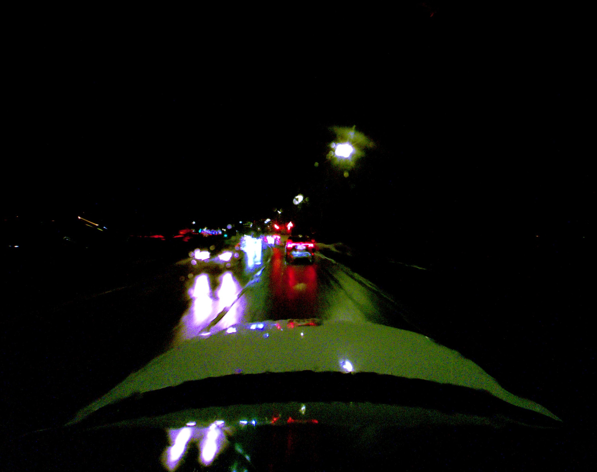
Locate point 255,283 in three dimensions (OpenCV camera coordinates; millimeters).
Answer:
(-1551, 1576, 7381)

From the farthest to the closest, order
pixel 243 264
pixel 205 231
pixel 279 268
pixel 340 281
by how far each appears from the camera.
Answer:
pixel 205 231 → pixel 243 264 → pixel 279 268 → pixel 340 281

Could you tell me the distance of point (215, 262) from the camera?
445 inches

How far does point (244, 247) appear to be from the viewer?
1303 centimetres

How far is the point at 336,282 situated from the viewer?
727 cm

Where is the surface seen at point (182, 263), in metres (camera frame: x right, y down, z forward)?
(-6.36, 1.48, 11.81)

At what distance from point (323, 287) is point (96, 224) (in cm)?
1716

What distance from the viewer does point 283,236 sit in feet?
107

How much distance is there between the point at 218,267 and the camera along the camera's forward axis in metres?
11.3

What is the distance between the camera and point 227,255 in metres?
11.6

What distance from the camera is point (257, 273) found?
9090mm

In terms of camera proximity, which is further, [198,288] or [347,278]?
[347,278]

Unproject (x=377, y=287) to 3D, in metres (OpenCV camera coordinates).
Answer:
(2.14, 1.50, 6.39)

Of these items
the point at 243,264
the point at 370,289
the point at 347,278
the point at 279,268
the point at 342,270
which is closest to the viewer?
the point at 370,289

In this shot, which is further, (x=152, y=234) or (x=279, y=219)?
(x=279, y=219)

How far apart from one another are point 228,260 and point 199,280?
11.2 feet

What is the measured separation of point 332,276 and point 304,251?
434 cm

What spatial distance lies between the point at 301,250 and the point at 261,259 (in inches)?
151

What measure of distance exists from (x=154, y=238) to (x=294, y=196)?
23.5 m

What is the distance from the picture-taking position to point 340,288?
21.4 ft

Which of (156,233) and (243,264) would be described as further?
(156,233)

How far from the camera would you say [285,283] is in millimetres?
7149

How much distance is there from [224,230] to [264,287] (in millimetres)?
18591
